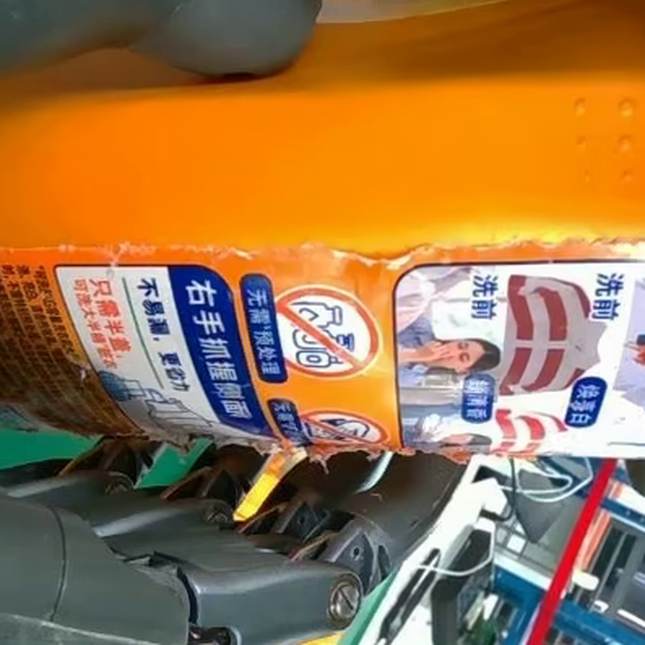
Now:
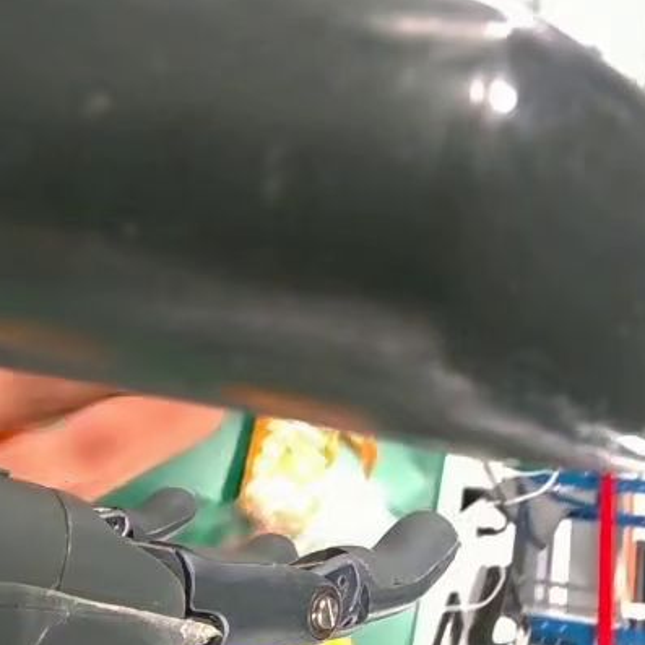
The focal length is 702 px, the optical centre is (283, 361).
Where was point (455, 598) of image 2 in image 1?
[434, 556]
